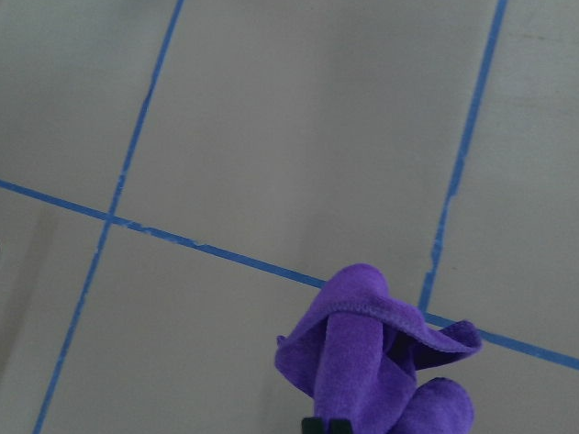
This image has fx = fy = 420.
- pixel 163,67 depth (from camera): 568 millimeters
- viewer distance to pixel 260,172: 510 millimeters
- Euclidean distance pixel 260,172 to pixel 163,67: 206 millimeters
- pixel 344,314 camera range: 213 millimeters
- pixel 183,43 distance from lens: 566 millimeters
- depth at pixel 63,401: 520 millimeters
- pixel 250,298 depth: 486 millimeters
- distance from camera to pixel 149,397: 495 millimeters
